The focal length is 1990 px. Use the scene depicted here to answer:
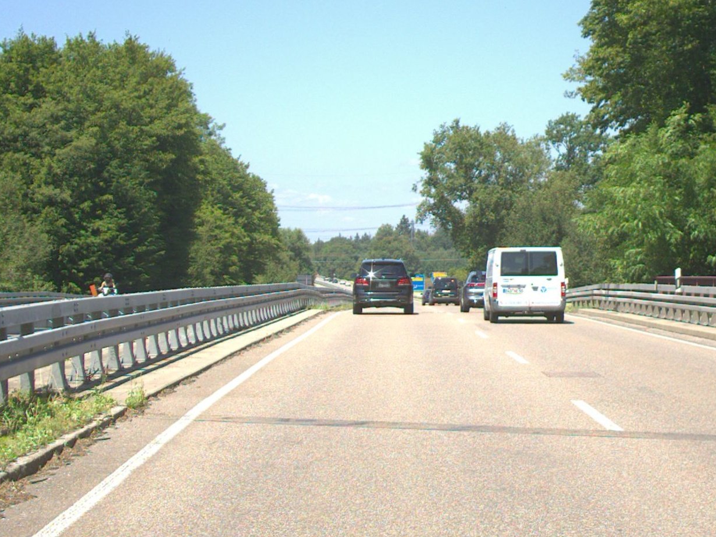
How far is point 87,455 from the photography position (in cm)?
1422

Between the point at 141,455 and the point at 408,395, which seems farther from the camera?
the point at 408,395

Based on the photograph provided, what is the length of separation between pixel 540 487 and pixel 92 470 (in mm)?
3139

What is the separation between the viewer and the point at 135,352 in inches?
962

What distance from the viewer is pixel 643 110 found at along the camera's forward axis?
239 ft

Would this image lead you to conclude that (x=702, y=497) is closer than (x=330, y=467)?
Yes

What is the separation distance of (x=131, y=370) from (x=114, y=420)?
19.9 feet

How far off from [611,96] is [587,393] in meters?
54.1

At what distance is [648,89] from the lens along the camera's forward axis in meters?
68.1

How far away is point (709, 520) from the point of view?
10.7 m

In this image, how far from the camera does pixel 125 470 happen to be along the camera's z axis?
13287mm

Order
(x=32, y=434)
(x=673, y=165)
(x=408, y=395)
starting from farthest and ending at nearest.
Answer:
(x=673, y=165) > (x=408, y=395) > (x=32, y=434)

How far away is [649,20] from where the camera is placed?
230 feet

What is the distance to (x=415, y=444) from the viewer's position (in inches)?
581

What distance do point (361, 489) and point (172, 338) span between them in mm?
16489

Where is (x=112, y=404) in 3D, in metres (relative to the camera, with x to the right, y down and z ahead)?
(-2.10, 1.15, 17.14)

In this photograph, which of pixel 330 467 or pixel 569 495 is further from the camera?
pixel 330 467

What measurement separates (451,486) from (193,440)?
3.60 metres

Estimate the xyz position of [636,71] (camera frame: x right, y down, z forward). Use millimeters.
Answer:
(10379, -7273, 73989)

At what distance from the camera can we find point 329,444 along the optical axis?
14.8 meters

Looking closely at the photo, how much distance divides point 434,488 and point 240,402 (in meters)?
6.63

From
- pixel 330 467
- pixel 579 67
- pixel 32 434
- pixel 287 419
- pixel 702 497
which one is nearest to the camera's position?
pixel 702 497

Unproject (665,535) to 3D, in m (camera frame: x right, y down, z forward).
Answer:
(1.57, 1.36, 10.15)
